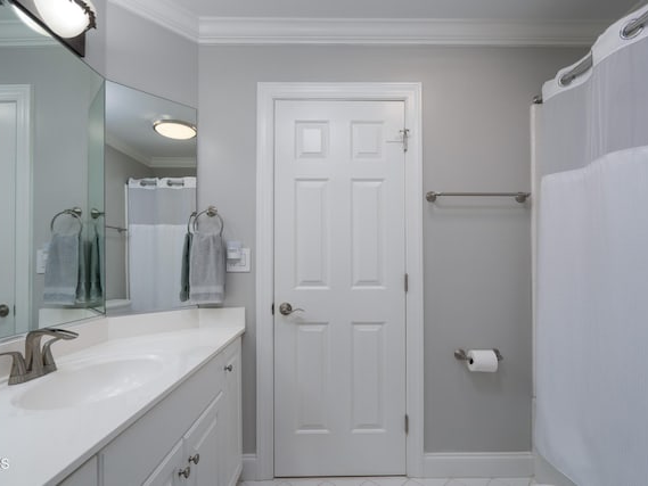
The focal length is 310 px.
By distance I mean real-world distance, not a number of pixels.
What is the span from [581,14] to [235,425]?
2748 millimetres

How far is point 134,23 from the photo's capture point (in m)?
1.53

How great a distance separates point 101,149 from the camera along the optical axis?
140 cm

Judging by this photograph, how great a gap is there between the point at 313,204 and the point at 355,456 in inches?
54.4

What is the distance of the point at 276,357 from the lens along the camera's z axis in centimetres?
166

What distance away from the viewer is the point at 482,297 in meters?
1.64

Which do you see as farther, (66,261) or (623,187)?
(66,261)

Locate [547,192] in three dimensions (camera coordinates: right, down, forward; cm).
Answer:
(103, -23, 137)

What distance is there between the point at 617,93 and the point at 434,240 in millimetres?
912

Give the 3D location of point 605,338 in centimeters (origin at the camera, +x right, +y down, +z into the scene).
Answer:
(105, 36, 109)

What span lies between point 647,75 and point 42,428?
6.45 ft

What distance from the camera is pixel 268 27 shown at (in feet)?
5.42

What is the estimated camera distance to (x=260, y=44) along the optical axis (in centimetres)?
168

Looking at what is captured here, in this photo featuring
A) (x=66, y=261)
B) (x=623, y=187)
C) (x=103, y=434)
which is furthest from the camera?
(x=66, y=261)

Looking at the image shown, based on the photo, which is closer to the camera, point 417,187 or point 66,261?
point 66,261

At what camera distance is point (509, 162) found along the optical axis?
1.65m

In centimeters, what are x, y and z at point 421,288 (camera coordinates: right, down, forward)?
(53, 25, 163)

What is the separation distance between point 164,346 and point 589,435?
68.8 inches

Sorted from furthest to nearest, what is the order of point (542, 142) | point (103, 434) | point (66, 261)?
point (542, 142)
point (66, 261)
point (103, 434)

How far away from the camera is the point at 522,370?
63.9 inches

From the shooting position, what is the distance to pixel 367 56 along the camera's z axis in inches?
65.6

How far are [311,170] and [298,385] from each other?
117 cm

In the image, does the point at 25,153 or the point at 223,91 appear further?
the point at 223,91
